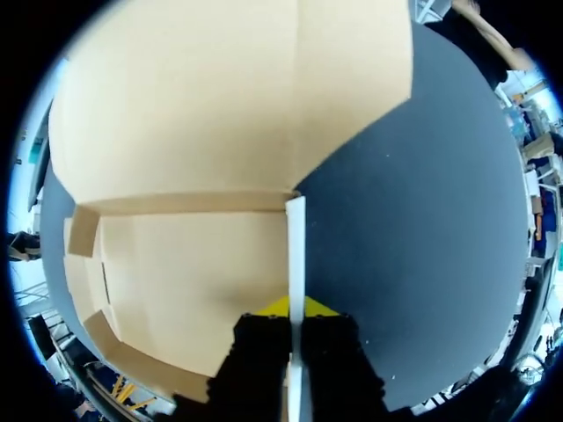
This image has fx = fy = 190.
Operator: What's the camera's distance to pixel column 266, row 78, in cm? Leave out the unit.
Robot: 10.2
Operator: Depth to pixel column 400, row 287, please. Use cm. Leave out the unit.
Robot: 11.0
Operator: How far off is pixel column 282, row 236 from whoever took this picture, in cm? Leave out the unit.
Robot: 10.5
